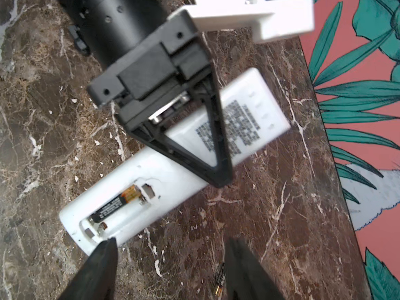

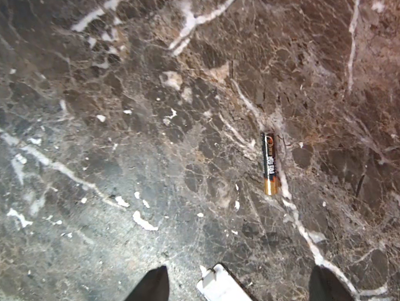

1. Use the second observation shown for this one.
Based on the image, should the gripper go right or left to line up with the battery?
Right.
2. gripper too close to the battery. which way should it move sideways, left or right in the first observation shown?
Right.
